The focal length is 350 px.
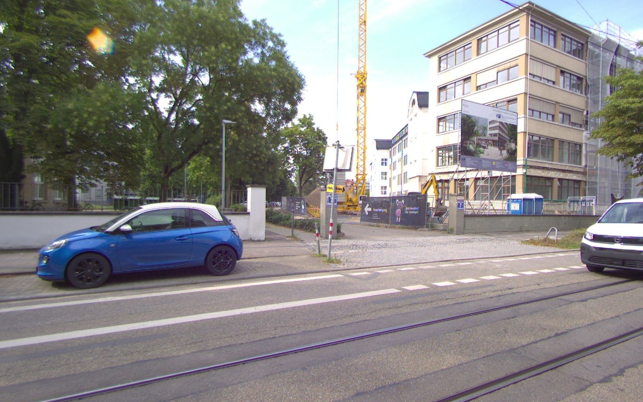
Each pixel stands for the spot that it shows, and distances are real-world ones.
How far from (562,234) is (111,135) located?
2159 centimetres

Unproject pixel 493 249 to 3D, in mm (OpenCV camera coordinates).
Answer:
(6146, 1664, 12242)

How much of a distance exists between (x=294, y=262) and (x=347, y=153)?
313 cm

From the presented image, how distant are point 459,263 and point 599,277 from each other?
2885 mm

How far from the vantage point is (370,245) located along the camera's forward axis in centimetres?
1200

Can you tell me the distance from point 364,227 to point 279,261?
10.5 metres

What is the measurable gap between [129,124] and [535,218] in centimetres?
2280

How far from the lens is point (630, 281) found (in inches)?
269

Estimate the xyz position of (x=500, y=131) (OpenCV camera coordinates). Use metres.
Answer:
(10.50, -3.90, 20.10)

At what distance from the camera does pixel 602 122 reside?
21130mm

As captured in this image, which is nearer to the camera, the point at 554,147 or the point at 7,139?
the point at 7,139

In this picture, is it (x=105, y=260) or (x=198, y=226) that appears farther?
(x=198, y=226)

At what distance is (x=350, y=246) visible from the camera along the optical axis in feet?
37.2

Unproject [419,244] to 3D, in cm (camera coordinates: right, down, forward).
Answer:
(371, 157, 1304)

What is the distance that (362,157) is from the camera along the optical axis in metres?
43.0

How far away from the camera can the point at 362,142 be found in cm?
4307

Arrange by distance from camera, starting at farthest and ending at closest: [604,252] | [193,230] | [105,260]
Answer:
1. [604,252]
2. [193,230]
3. [105,260]

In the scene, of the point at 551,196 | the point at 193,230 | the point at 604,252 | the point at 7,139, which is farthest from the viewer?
the point at 551,196

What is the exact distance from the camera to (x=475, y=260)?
9452 mm

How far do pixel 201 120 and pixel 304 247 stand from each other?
9.04 m

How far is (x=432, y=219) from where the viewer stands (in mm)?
20053

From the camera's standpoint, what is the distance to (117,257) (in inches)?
254

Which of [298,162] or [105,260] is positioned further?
[298,162]
